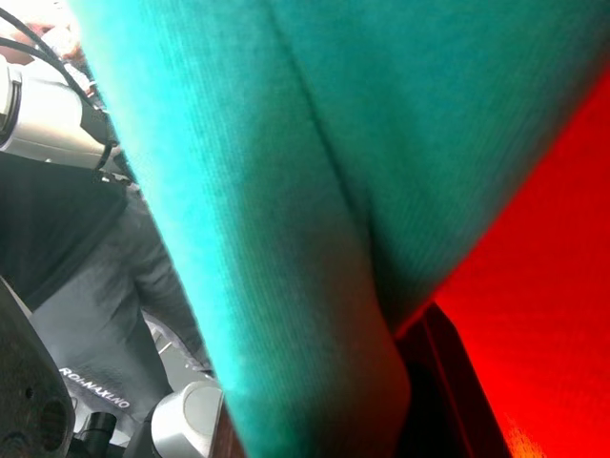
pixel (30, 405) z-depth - 19.0 centimeters
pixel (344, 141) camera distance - 6.4 centimeters
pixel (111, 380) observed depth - 63.7 centimeters
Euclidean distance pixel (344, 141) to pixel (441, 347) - 3.9 centimeters
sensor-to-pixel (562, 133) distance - 7.3 centimeters
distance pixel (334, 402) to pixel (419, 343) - 1.8 centimeters
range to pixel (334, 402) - 5.8 centimeters
